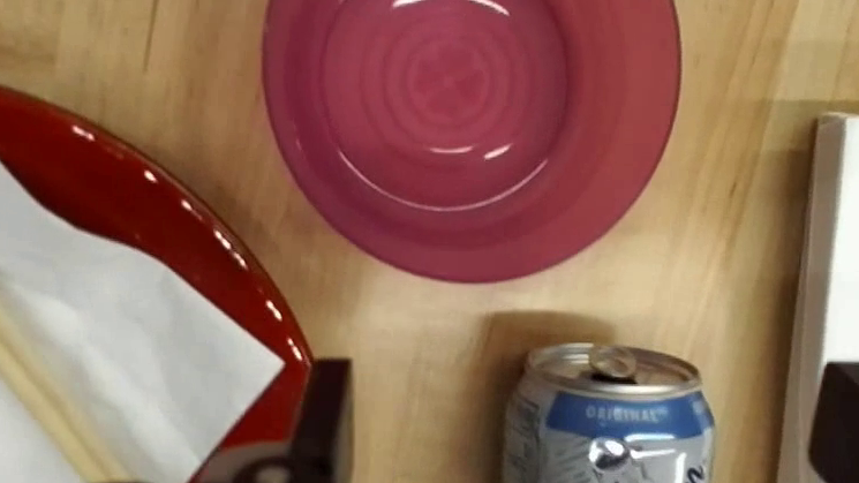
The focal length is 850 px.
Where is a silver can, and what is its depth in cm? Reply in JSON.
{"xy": [611, 430], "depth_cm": 23.9}
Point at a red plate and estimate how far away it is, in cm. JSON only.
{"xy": [473, 59], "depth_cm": 27.4}
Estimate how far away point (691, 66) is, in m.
0.290
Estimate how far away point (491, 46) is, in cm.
27.4
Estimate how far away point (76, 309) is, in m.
0.257
